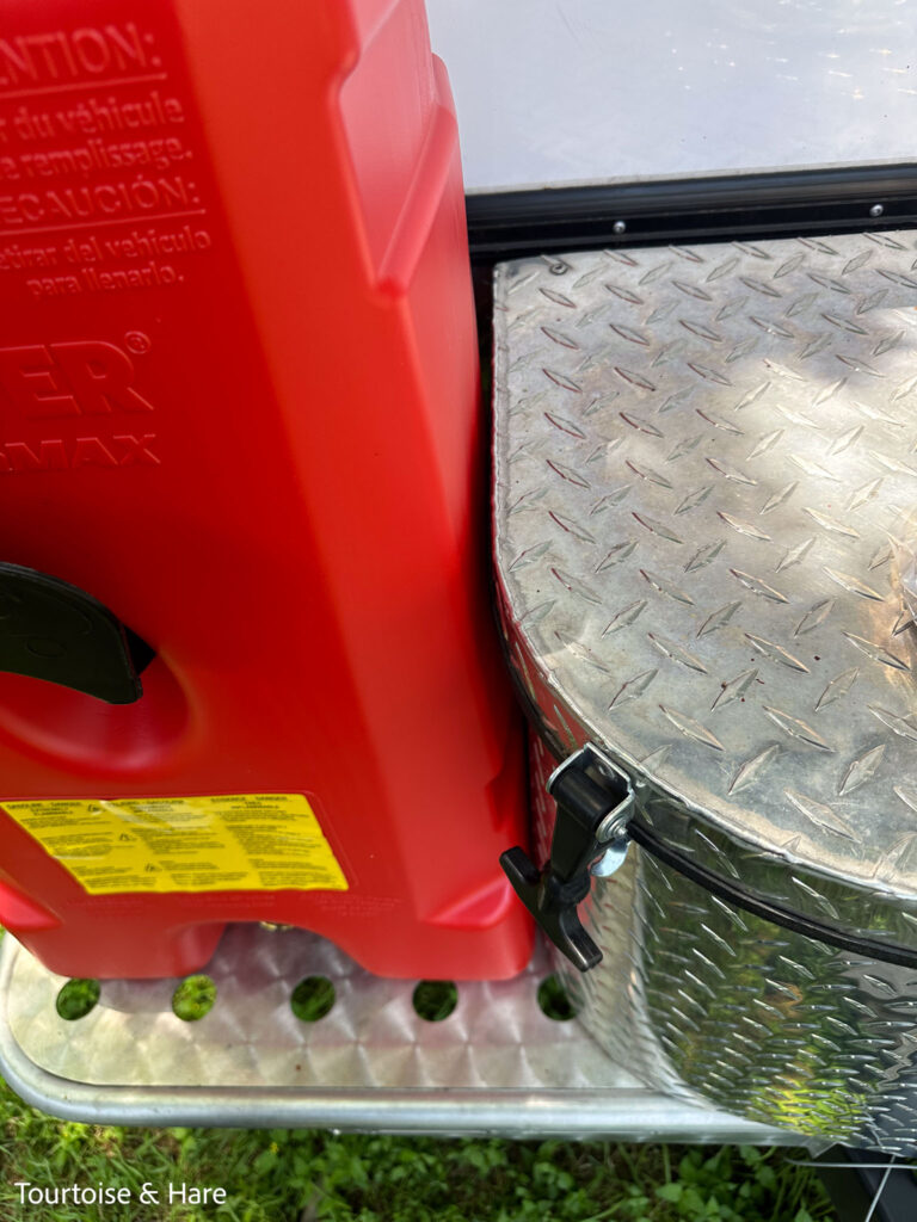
Question: Estimate the camera's range to the black t-handle latch @ (573, 850). In centimetres, please. Return JSON.
Answer: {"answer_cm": 64.1}

Question: To pick up the black t-handle latch @ (573, 850), how wide is it across (centimetres)? Return JSON.
Answer: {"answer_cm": 5.8}

